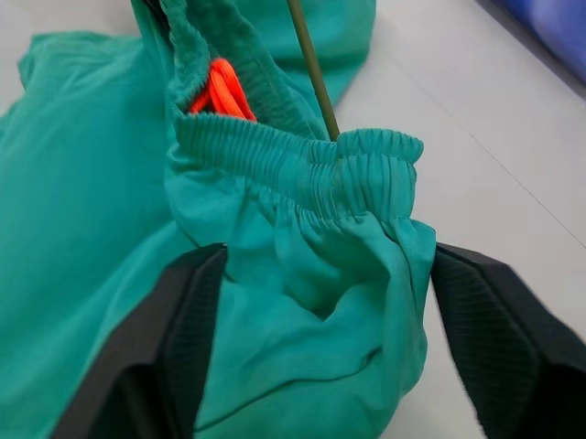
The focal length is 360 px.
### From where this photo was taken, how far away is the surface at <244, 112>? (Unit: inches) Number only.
6.5

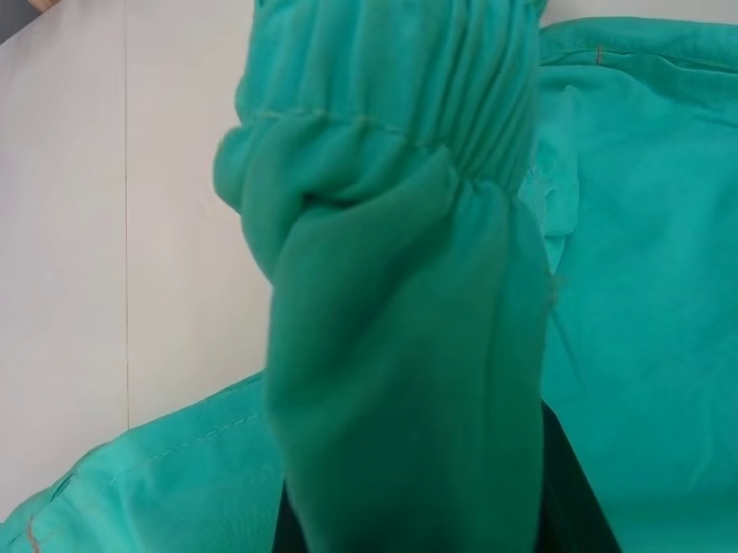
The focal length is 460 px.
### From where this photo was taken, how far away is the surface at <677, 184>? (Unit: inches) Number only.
6.7

